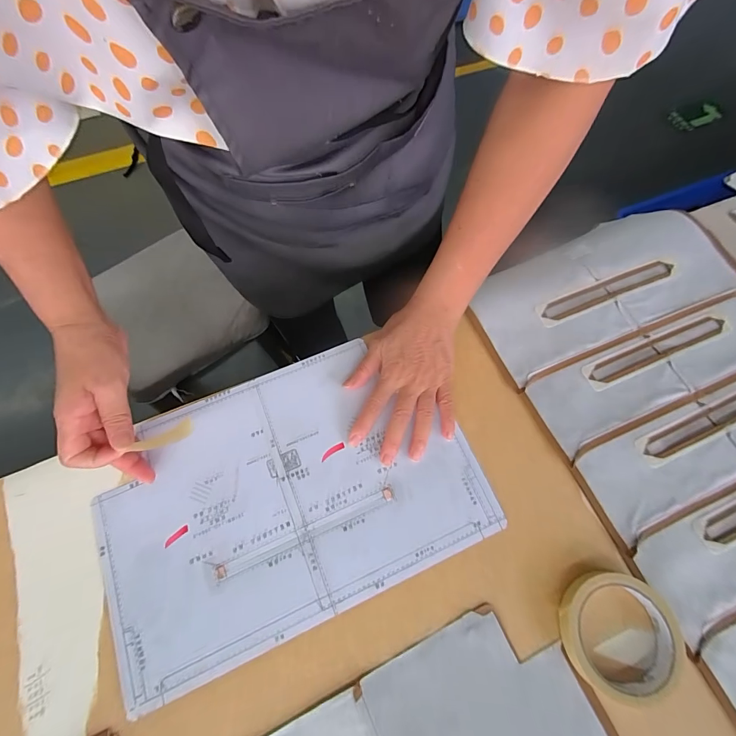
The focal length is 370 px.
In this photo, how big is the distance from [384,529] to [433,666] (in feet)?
0.383

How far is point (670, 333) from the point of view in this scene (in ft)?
1.455

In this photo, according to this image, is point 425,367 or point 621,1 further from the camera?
point 425,367

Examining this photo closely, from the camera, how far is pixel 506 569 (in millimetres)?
357

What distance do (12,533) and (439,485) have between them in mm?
419

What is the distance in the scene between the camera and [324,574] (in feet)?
1.146

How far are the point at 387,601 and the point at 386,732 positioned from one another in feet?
0.300

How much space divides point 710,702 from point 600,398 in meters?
0.271

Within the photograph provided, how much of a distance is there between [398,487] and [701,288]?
0.442 m

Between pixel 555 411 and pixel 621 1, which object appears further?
pixel 555 411

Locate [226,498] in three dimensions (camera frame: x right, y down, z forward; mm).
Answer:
(-143, 131, 376)

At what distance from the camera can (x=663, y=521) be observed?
1.191ft

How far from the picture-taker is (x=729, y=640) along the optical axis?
330 mm

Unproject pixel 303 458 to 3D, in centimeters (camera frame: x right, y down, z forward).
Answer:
(-6.7, 9.5, 39.1)

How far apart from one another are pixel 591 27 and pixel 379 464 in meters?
0.369

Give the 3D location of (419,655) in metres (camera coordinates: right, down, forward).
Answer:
(0.045, 0.254, 0.329)

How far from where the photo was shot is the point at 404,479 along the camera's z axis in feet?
1.265

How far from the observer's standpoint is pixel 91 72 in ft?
0.709

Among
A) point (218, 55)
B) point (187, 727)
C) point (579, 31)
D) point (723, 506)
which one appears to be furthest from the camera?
point (723, 506)

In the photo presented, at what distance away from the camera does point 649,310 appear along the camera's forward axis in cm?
44.2

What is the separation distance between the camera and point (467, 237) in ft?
1.109

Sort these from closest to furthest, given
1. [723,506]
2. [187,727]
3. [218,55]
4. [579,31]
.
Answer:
1. [218,55]
2. [579,31]
3. [187,727]
4. [723,506]

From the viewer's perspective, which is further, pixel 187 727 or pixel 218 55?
pixel 187 727
